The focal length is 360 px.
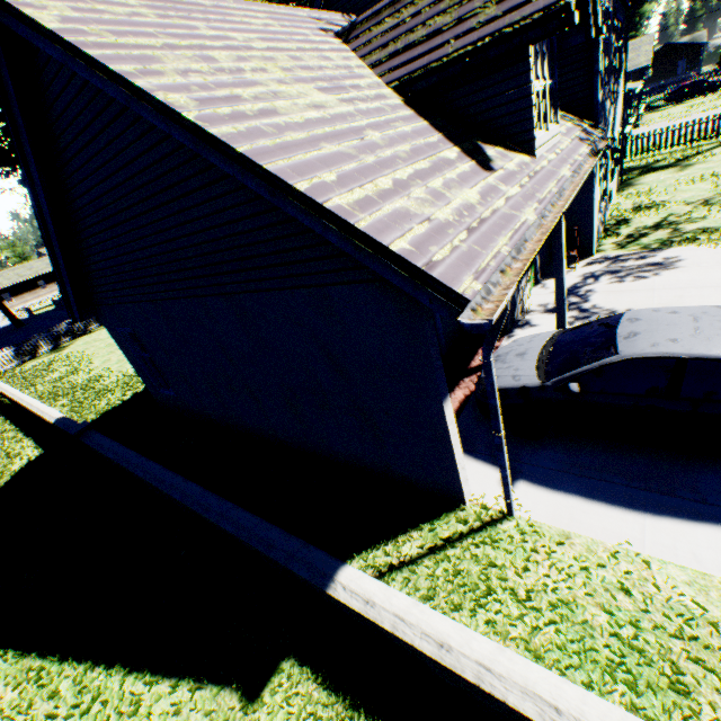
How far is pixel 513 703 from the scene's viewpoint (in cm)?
279

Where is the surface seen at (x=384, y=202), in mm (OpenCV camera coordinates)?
(234, -1532, 3488)

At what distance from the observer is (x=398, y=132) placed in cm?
485

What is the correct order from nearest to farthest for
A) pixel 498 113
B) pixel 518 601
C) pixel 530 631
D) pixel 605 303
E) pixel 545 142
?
1. pixel 530 631
2. pixel 518 601
3. pixel 498 113
4. pixel 545 142
5. pixel 605 303

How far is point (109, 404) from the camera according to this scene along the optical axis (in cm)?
1267

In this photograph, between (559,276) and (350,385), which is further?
(559,276)

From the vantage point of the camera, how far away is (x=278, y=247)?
4434 mm

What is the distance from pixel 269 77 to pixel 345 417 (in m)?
4.85

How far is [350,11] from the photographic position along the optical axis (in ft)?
37.2

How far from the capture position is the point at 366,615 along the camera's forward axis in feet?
12.0

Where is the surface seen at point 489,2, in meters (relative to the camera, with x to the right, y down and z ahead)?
(1.87, -5.20, 5.24)

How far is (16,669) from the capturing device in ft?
16.6

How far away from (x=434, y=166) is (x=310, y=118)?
5.20 ft

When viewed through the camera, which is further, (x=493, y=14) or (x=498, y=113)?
(x=498, y=113)

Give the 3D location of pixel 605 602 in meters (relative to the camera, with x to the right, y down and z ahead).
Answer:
(2.59, 2.55, 3.81)

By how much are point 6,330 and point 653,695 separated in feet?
199

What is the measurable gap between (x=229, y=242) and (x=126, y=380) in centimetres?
1226

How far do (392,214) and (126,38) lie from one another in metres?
3.96

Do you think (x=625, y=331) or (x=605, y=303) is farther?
(x=605, y=303)

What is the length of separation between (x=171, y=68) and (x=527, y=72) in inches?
194

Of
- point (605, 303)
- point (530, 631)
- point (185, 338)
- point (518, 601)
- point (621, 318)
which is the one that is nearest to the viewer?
point (530, 631)

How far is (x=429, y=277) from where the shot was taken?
2947 millimetres

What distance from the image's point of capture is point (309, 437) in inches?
267
